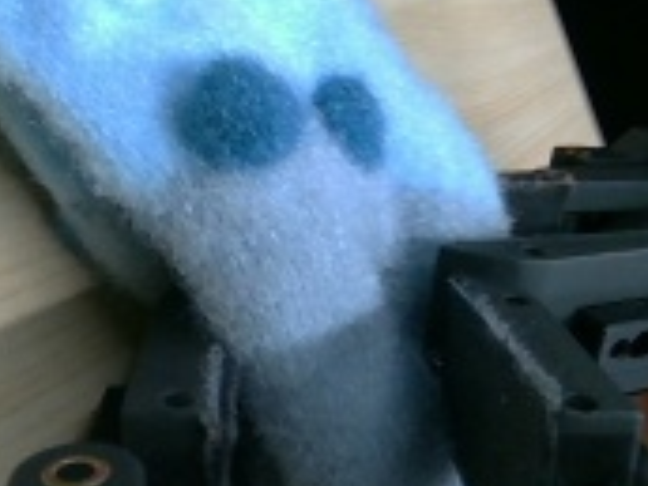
> How far is the glove at (x=227, y=88) from me, looking through this camera?
(1) 10 cm
(2) 21 cm
1
> how far between the spot at pixel (x=314, y=435) and the spot at pixel (x=197, y=20)
(1) 5 cm
(2) 3 cm
1
> Can you tell how far the spot at pixel (x=118, y=69) is from the camera?
(1) 9 cm
(2) 15 cm
1
> Quick sanity check: the spot at pixel (x=250, y=431) more than 4 cm out from the camera?
(1) No
(2) Yes
2
